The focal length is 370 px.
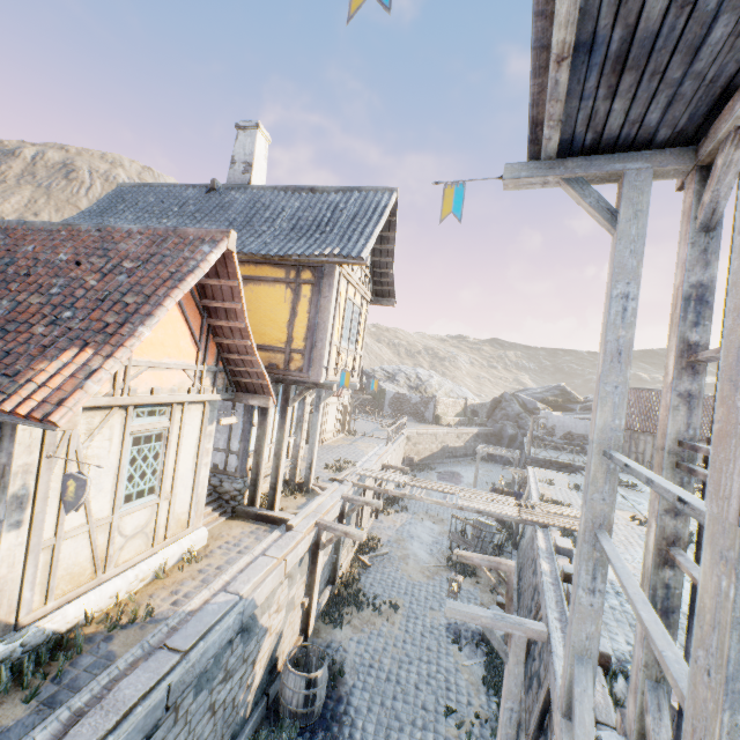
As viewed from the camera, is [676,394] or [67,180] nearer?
[676,394]

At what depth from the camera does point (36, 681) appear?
14.9 feet

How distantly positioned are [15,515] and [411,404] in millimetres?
38041

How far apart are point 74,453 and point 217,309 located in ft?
10.9

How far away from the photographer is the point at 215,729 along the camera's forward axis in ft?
20.5

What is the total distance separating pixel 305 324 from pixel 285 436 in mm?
3161

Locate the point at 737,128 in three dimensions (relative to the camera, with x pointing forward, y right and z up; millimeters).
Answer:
(3102, 3077, 2021)

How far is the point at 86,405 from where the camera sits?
511 cm

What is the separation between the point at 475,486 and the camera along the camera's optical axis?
28.9m

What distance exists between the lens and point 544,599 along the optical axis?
26.0 ft

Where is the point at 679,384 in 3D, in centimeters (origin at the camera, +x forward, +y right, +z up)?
(358, 300, -14)

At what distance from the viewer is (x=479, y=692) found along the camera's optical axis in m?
9.34

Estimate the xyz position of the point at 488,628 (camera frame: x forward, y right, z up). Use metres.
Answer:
(6.89, 2.21, -4.81)

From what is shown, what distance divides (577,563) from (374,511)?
1717 centimetres

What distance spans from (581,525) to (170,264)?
6641mm

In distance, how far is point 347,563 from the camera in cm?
1452

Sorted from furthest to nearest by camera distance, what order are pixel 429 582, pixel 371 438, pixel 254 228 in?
pixel 371 438 > pixel 429 582 > pixel 254 228

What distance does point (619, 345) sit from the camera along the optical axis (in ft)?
12.4

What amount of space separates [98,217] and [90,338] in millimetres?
9515

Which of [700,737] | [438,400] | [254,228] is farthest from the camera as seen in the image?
[438,400]

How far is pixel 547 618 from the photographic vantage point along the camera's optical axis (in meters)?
7.16

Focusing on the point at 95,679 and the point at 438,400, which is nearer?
the point at 95,679

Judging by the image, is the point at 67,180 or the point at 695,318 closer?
the point at 695,318
